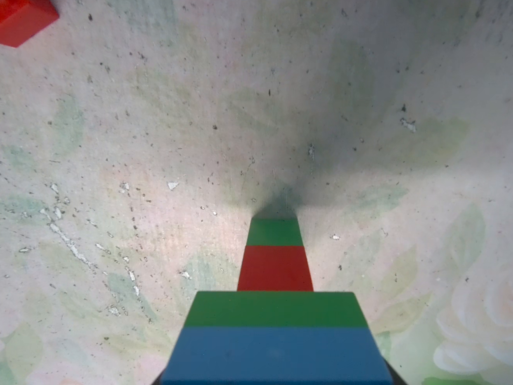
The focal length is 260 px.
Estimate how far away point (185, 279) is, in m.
0.193
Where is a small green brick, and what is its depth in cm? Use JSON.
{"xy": [274, 232], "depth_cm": 15.8}
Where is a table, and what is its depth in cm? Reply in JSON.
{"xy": [95, 157], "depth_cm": 16.6}
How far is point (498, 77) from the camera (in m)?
0.149
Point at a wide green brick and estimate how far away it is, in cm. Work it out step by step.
Pixel: (276, 309)
Edges: (190, 309), (361, 310)
Size in the image = sqrt((361 - 190)**2 + (310 - 309)**2) = 171 px
True size ~ 5.5 cm
Distance from the camera = focal length * true size / size in the image = 260 * 5.5 / 171 = 8.4 cm
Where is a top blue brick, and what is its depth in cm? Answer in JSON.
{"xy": [276, 356], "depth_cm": 7.0}
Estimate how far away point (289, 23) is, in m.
0.142
